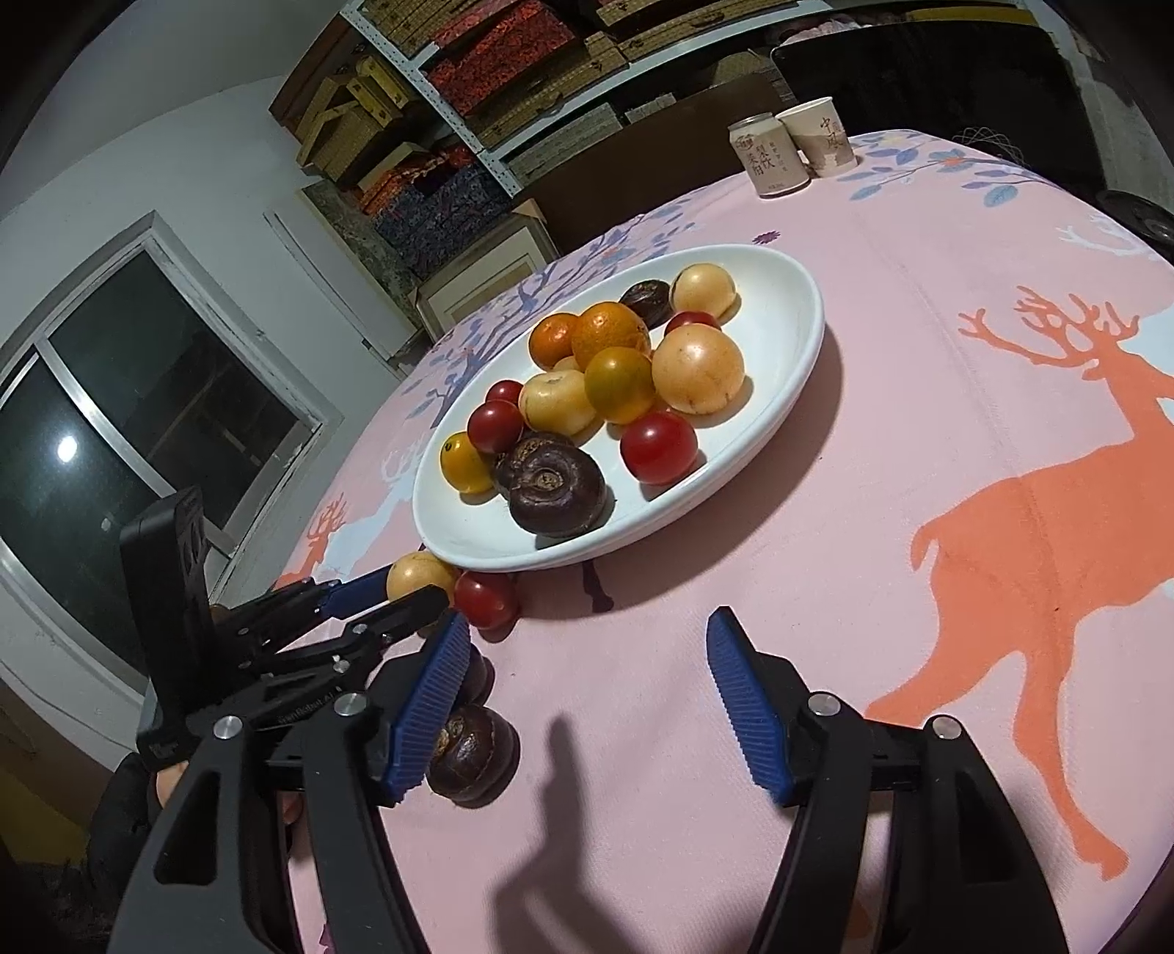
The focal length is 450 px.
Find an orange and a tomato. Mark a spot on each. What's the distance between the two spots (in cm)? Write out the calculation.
Orange: at (609, 323), depth ≈ 23.2 cm
Tomato: at (658, 445), depth ≈ 17.0 cm
Gap across the image ≈ 7.7 cm
Depth gap = 23.2 − 17.0 = 6.2 cm
Distance = √(gap across the image² + depth gap²) = √(7.7² + 6.2²) = 9.9 cm
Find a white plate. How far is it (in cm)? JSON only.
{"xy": [776, 326], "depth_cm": 20.7}
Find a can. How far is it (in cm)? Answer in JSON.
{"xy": [760, 140], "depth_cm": 32.5}
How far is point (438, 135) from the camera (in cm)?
141.4
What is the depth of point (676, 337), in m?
0.19
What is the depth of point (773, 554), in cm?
14.6
